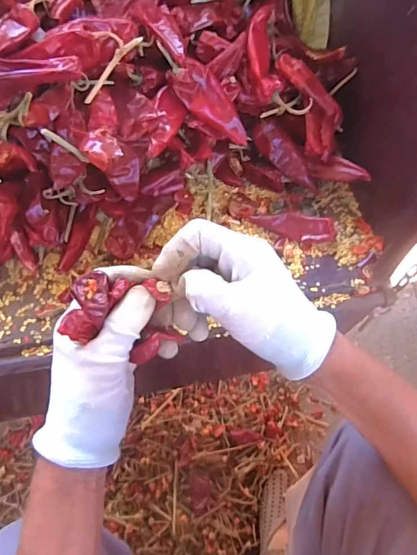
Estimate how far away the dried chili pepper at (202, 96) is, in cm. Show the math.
Edges: (183, 60), (246, 144)
Physical size ~ 9.9 cm
Size in the image = sqrt((246 - 183)**2 + (144 - 60)**2) = 105 px
Focal length ~ 430 px
Depth = focal length * physical size / size in the image = 430 * 9.9 / 105 = 40.5 cm
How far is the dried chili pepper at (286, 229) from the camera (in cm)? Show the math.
Edges: (248, 219), (335, 234)
Physical size ~ 8.9 cm
Size in the image = sqrt((335 - 248)**2 + (234 - 219)**2) = 88 px
Depth = focal length * physical size / size in the image = 430 * 8.9 / 88 = 43.5 cm
